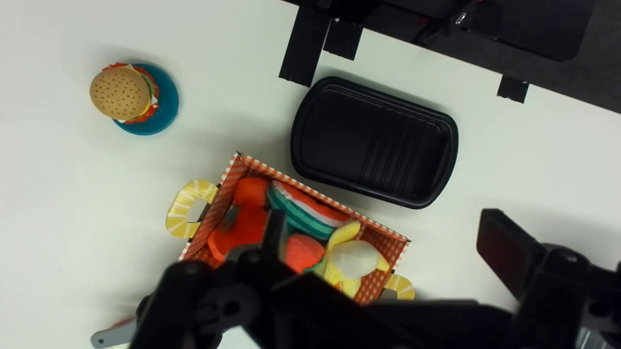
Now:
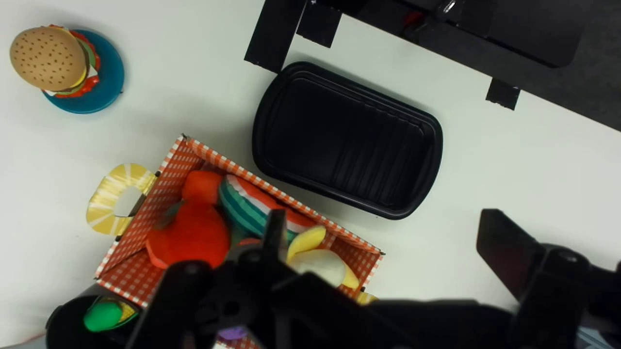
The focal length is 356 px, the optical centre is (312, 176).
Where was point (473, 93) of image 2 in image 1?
[485, 91]
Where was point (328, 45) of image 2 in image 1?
[351, 58]
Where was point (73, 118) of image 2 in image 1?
[139, 138]
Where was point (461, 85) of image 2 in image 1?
[474, 84]
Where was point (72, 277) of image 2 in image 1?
[147, 271]
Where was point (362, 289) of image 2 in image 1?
[392, 271]
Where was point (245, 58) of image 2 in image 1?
[279, 76]
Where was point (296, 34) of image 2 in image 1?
[323, 50]
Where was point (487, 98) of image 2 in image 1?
[498, 94]
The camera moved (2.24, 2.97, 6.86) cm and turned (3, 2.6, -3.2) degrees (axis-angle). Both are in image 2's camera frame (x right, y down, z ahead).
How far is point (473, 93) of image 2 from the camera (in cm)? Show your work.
In image 1: (485, 91)
Lens distortion: small
Without the rotation = (485, 91) rotated by (-3, -2.6, 3.2) degrees = (468, 121)
Parallax in y = 121 - 93 = 28 px
Pixels from centre = 121 - 176 = -55 px
Depth = (focal length × move down - pixels from centre × move ahead) / parallax = (356 × 2.97 - (-55) × 6.86) / 28 = (1057.32 - (-377.3)) / 28 = 1434.62 / 28 = 51.2 cm
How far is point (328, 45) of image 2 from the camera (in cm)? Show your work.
In image 1: (351, 58)
Lens distortion: small
Without the rotation = (351, 58) rotated by (-3, -2.6, 3.2) degrees = (340, 81)
Parallax in y = 81 - 45 = 36 px
Pixels from centre = 81 - 176 = -95 px
Depth = (focal length × move down - pixels from centre × move ahead) / parallax = (356 × 2.97 - (-95) × 6.86) / 36 = (1057.32 - (-651.7)) / 36 = 1709.02 / 36 = 47.5 cm
